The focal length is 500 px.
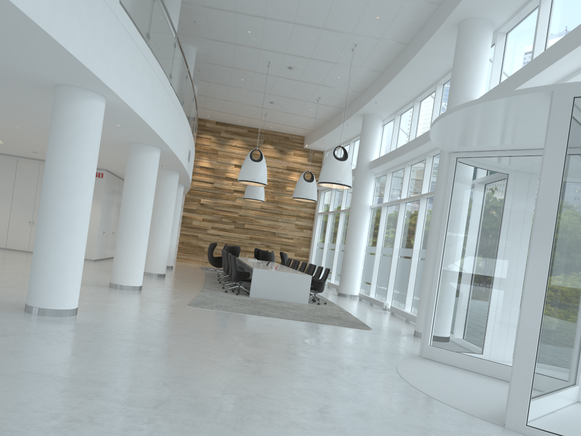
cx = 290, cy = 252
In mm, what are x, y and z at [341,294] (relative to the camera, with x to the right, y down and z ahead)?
(1718, 1406, 16838)

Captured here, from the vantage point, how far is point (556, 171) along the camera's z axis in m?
4.53

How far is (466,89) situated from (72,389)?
853 cm

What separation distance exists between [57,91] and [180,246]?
16690mm

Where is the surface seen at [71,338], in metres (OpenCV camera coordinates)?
(-2.48, 0.97, 5.71)

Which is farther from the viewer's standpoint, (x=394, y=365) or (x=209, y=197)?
(x=209, y=197)

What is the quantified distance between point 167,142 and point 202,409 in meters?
7.43

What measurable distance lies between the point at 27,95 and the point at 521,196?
7347 millimetres

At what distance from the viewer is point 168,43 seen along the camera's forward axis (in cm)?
933

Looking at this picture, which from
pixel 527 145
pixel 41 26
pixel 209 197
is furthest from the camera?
pixel 209 197

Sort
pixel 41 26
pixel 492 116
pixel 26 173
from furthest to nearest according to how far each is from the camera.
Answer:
pixel 26 173 > pixel 492 116 > pixel 41 26

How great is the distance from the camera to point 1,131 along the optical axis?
38.5 ft

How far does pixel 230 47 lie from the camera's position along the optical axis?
14168 millimetres

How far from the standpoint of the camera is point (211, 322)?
8.12 meters

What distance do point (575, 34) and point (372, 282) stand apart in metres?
10.6

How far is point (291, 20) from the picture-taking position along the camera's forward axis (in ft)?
39.0

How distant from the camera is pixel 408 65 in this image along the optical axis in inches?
481

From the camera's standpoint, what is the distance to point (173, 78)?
10.2 meters

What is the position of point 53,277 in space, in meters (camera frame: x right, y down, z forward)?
(-3.18, 0.34, 6.75)

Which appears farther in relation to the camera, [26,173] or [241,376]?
[26,173]

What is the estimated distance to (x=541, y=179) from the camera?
461 cm

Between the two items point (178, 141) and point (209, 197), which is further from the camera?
point (209, 197)

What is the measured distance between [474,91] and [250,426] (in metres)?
8.09
